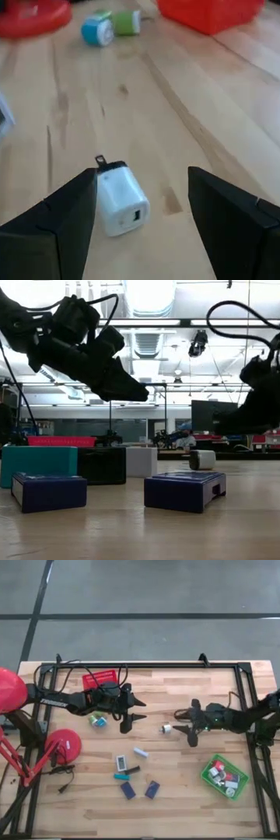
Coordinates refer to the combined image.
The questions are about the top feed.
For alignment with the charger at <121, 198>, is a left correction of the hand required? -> Yes
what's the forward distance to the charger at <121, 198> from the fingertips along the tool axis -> Around 2.7 cm
